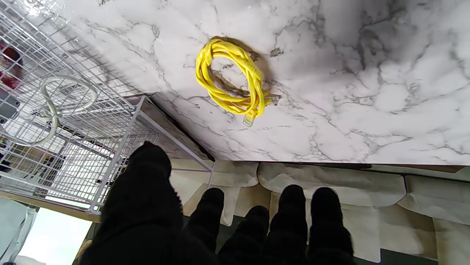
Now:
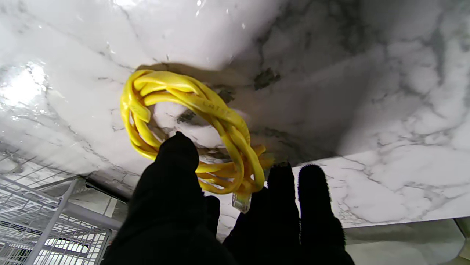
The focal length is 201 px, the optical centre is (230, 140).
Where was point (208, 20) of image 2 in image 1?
[253, 21]
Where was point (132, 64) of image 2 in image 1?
[210, 33]
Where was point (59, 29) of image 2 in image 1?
[179, 11]
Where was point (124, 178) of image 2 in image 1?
[175, 100]
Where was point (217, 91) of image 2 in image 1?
[249, 54]
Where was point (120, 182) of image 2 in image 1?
[170, 102]
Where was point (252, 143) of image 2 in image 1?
[263, 88]
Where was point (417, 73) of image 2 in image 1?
[351, 62]
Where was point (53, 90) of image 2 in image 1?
[159, 39]
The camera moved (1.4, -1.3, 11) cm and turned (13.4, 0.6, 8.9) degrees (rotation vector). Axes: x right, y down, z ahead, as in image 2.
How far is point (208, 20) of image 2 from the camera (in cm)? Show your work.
Same point in image 1: (253, 21)
Lens distortion: small
Corrected for the turn = (253, 21) rotated by (-13.4, -0.6, -8.9) degrees = (235, 76)
Parallax in y = 76 - 20 = 56 px
Pixels from centre = 76 - 140 = -64 px
Depth = (focal length * move down - pixels from centre * move ahead) / parallax = (201 * (-1.3) - (-64) * 11) / 56 = (-261.3 - (-704)) / 56 = 442.7 / 56 = 7.9 cm
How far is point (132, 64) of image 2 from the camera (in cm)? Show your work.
Same point in image 1: (210, 33)
Lens distortion: small
Corrected for the turn = (210, 33) rotated by (-13.4, -0.6, -8.9) degrees = (198, 91)
Parallax in x = 198 - 132 = 66 px
Pixels from centre = 198 - 230 = -32 px
Depth = (focal length * move right - pixels from centre * move ahead) / parallax = (201 * 1.4 - (-32) * 11) / 66 = (281.4 - (-352)) / 66 = 633.4 / 66 = 9.6 cm
